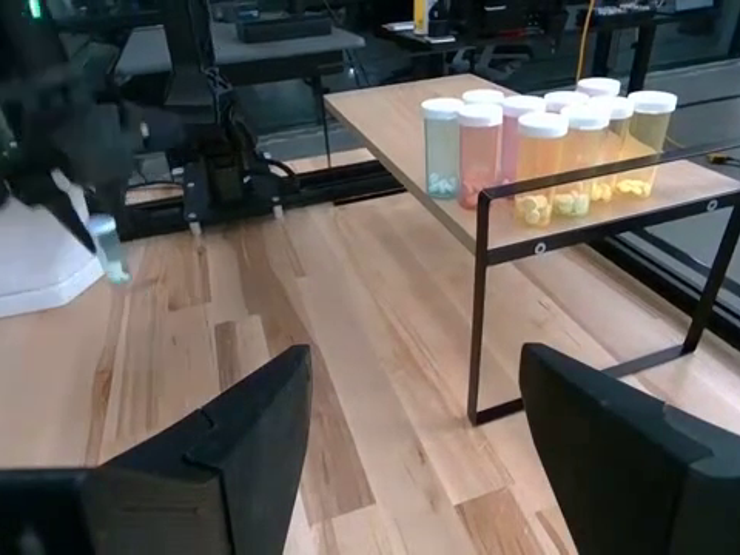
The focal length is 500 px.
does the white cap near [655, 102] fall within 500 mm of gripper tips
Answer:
yes
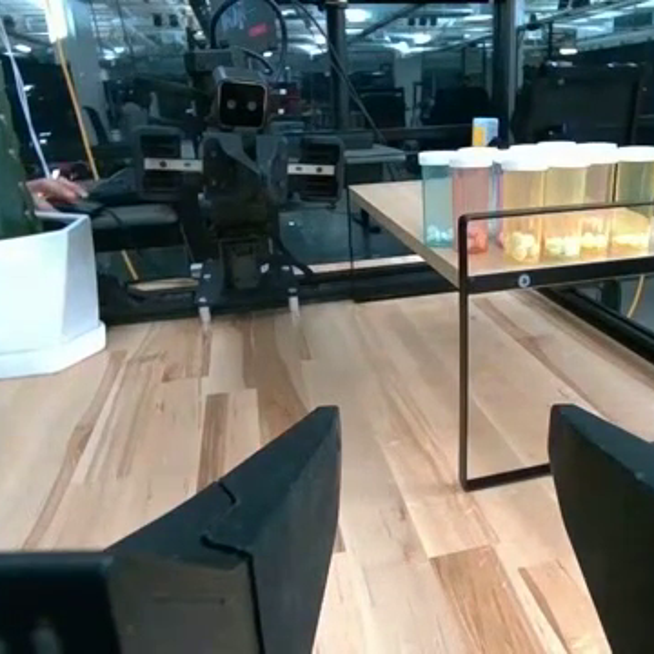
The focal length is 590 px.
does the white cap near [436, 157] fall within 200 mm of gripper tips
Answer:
no
